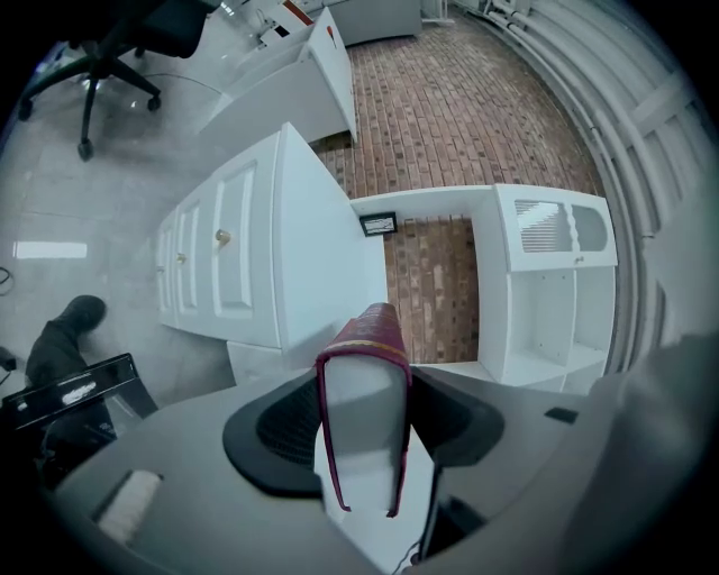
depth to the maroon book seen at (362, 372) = 7.5 cm.
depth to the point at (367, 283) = 77.5 cm.
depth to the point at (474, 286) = 75.0 cm.
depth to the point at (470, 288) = 75.5 cm.
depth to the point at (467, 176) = 73.1 cm.
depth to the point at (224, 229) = 26.5 cm.
